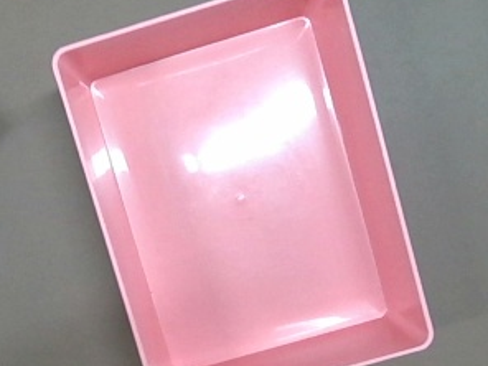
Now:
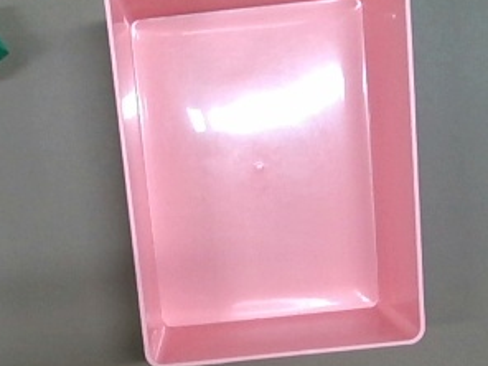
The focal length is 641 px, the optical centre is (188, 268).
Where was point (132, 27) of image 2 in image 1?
[92, 88]
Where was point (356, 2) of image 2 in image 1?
[305, 21]
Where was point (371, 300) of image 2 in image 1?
[379, 310]
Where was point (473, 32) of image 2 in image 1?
[428, 27]
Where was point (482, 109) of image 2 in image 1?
[452, 100]
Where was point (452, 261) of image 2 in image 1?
[454, 256]
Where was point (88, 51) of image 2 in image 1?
[54, 119]
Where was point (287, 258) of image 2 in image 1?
[286, 283]
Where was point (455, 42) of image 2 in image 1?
[412, 40]
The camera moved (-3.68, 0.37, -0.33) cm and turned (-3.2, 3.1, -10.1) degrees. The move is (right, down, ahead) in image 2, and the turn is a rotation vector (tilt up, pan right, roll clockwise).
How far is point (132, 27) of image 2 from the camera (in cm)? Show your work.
In image 1: (92, 88)
Lens distortion: small
With the camera's turn undone = (92, 88) rotated by (3.2, -3.1, 10.1) degrees = (92, 30)
Parallax in x = 92 - 132 = -40 px
Pixels from centre = 92 - 188 = -96 px
Depth = (focal length × move right - pixels from centre × move ahead) / parallax = (641 × (-3.68) - (-96) × (-0.33)) / (-40) = (-2358.88 - 31.68) / (-40) = -2390.56 / (-40) = 59.8 cm
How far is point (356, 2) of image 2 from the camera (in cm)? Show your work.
In image 1: (305, 21)
Lens distortion: small
With the camera's turn undone = (305, 21) rotated by (3.2, -3.1, 10.1) degrees = (317, 4)
Parallax in x = 317 - 356 = -39 px
Pixels from centre = 317 - 188 = 129 px
Depth = (focal length × move right - pixels from centre × move ahead) / parallax = (641 × (-3.68) - 129 × (-0.33)) / (-39) = (-2358.88 - (-42.57)) / (-39) = -2316.31 / (-39) = 59.4 cm
